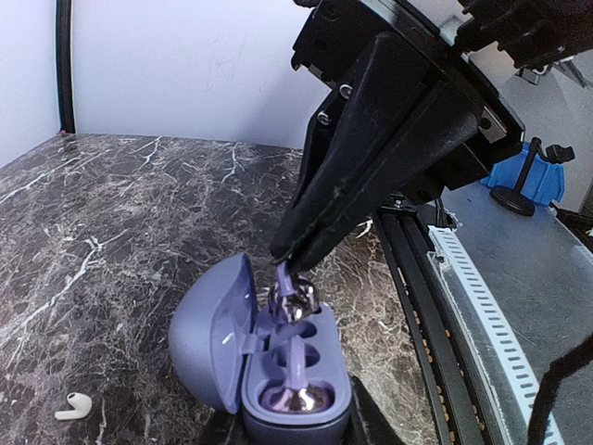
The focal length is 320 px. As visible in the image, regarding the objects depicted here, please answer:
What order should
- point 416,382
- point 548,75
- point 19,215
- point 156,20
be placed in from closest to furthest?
point 416,382 → point 19,215 → point 156,20 → point 548,75

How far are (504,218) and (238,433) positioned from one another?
0.60 m

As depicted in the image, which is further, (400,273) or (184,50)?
(184,50)

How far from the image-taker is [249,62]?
2.063 feet

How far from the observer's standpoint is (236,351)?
7.6 cm

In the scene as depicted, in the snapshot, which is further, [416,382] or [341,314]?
[341,314]

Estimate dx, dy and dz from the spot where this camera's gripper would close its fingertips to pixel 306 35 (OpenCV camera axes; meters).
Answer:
(0.005, -0.132, 0.023)

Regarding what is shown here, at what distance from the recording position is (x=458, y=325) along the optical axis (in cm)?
27.6

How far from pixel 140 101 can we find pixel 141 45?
0.14 metres

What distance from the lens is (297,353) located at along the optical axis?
73mm

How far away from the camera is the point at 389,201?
47.0 cm

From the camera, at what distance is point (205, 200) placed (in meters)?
0.43

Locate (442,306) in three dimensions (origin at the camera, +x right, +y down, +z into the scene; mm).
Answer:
(161, 87, 301)

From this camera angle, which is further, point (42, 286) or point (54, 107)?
point (54, 107)

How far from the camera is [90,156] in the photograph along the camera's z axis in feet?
1.71

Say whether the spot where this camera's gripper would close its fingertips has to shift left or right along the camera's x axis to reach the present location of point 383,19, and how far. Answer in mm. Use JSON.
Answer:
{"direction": "right", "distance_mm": 29}

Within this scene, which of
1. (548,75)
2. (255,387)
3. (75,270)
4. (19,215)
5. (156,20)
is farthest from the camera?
(548,75)

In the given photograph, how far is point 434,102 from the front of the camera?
87mm

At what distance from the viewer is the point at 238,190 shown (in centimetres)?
46.2

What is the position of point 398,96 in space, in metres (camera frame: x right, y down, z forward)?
(0.033, -0.038, 0.087)

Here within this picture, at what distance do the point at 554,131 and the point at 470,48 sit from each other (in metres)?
1.18

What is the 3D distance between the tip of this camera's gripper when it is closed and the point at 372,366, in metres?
0.17

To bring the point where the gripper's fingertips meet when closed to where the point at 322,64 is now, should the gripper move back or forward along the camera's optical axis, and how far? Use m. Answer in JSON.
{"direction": "forward", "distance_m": 0.036}

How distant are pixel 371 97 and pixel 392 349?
22.9 cm

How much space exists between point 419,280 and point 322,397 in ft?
0.99

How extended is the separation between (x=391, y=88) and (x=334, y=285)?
0.25 meters

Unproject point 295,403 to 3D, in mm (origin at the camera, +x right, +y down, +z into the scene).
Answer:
(1, 40, 63)
